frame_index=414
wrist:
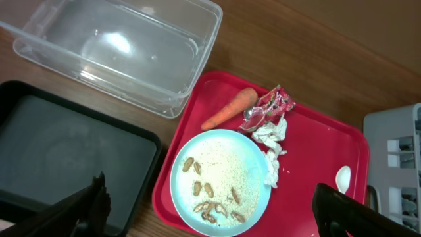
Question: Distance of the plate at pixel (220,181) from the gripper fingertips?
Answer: 0.304 m

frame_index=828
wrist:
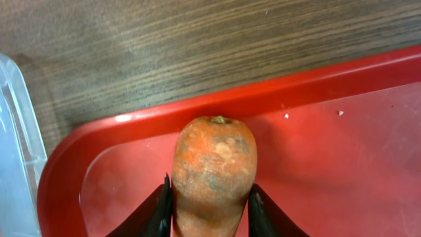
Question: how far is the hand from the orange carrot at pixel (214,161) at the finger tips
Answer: 0.022 m

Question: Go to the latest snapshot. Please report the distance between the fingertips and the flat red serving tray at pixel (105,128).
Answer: 0.060 m

